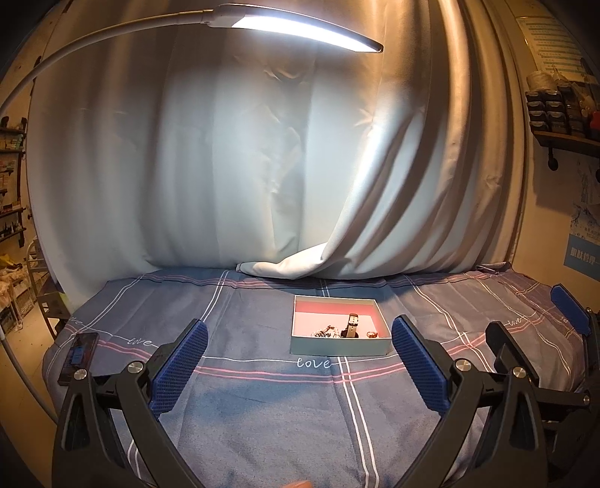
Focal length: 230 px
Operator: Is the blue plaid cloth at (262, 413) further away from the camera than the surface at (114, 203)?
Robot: No.
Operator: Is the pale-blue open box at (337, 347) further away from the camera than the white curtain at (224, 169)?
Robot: No.
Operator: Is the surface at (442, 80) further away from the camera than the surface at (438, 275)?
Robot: No.
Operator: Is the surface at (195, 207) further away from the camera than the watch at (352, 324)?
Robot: Yes.
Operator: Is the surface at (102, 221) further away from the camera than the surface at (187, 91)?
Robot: Yes.
